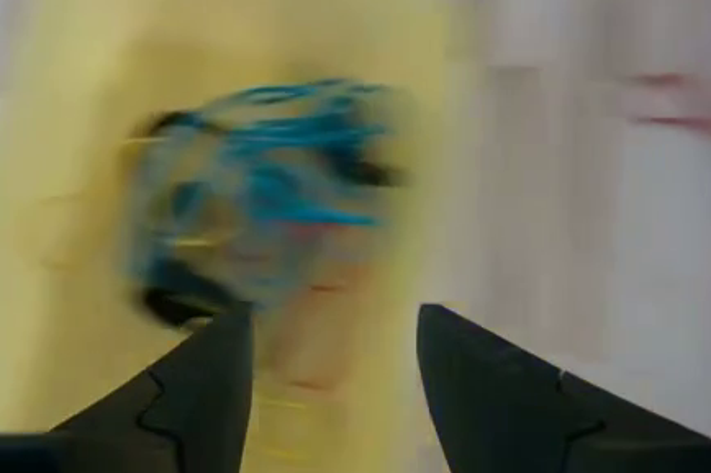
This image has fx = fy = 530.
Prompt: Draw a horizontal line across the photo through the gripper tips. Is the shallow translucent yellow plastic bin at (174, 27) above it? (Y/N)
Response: Y

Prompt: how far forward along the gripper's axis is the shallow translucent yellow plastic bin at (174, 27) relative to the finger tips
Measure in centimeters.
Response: roughly 22.0cm

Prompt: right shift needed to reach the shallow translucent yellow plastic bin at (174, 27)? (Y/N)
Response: N

